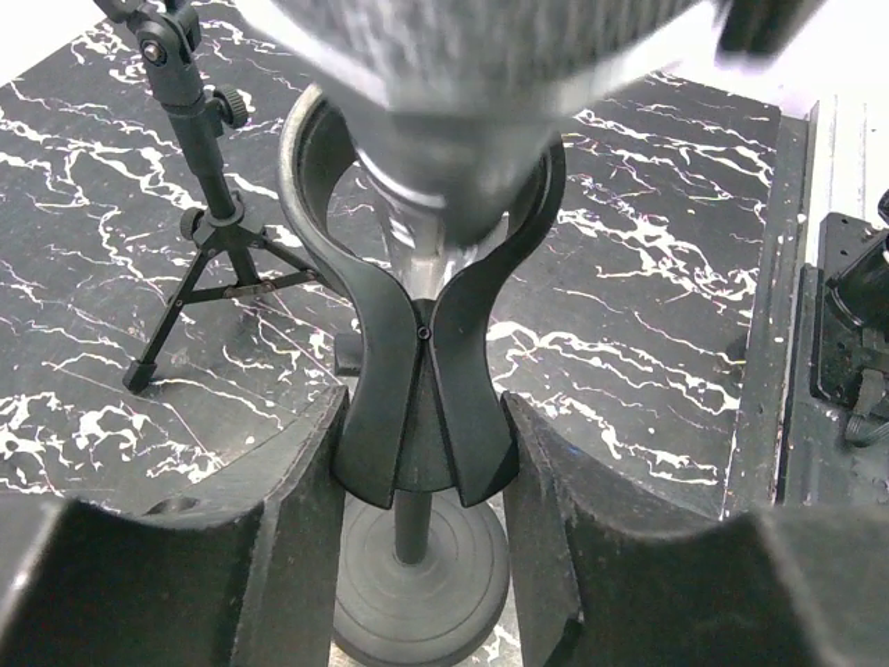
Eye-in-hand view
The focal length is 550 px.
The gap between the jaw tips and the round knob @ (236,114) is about 214mm.
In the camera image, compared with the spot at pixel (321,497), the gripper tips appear higher.
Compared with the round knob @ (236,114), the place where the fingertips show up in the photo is lower.
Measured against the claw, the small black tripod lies left.
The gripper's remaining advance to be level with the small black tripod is 167mm.
